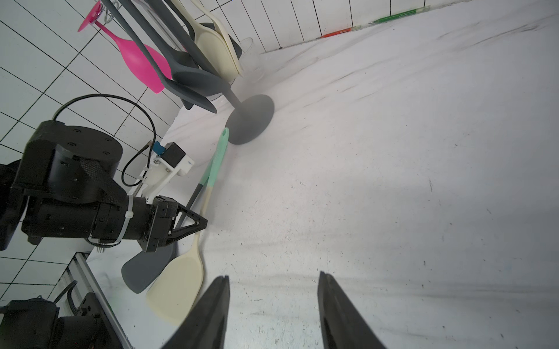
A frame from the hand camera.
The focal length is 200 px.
Which is nearer to the camera, would you say: the spot at (205, 277) or the spot at (498, 173)? Answer: spot at (498, 173)
From this vantage point, how far off is the spot at (440, 131) in inches? Roughly is fine. Number only. Answer: 10
Distance of the spot at (356, 135) from the lens in inches? Roughly is fine. Number only. Answer: 12
